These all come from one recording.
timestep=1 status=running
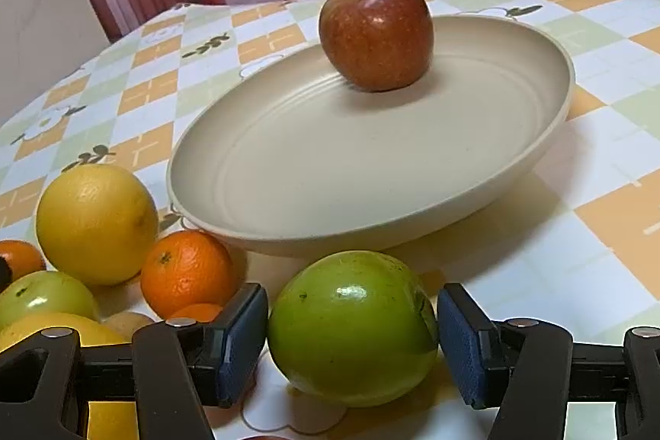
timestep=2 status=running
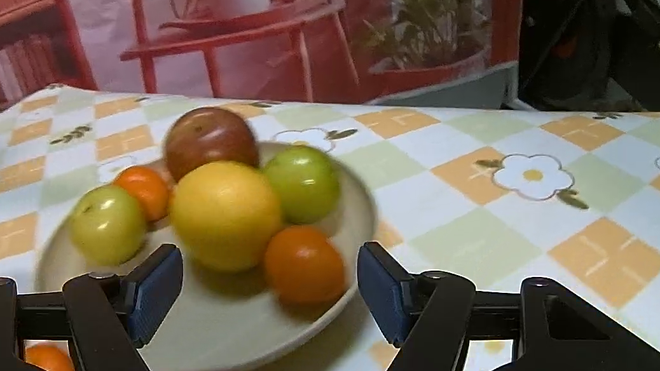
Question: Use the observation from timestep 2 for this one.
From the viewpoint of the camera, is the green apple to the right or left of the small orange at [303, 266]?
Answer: left

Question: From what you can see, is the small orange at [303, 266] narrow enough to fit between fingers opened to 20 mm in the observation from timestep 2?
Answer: No.

